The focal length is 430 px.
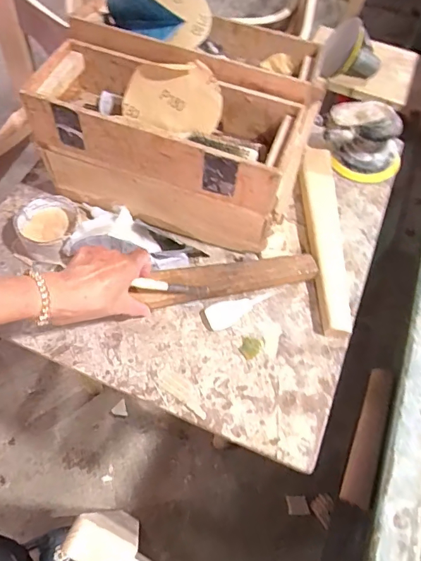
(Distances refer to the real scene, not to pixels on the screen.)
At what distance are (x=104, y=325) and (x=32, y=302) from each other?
0.148 metres

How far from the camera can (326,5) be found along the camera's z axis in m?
2.095

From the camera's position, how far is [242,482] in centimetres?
104.2

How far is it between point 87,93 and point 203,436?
2.751 feet

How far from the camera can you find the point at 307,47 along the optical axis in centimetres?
56.9

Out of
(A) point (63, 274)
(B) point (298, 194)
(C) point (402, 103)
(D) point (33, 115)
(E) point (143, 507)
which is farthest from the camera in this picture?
(E) point (143, 507)

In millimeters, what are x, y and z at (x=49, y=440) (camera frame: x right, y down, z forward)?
(-405, 401, 1076)

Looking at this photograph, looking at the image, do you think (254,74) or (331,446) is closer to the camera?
(254,74)

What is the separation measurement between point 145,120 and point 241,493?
2.922ft

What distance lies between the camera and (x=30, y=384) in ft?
3.737

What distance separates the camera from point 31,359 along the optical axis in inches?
46.44

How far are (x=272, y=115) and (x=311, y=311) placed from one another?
0.255 meters

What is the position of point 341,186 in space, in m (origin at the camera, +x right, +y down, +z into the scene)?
(0.206, -0.147, 0.671)

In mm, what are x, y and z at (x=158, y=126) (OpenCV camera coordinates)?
(-63, -188, 521)

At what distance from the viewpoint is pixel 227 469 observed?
1050 mm

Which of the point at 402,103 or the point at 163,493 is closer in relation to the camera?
the point at 402,103

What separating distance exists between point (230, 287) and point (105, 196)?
8.62 inches

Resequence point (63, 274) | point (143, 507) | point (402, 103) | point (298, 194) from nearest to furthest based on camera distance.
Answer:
point (63, 274), point (298, 194), point (402, 103), point (143, 507)

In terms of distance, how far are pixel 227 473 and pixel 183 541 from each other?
17.6 cm

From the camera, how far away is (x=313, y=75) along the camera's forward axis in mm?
507

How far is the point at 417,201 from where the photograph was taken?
2.820 ft

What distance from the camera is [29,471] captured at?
103.5 centimetres

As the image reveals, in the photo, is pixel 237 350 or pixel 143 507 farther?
pixel 143 507
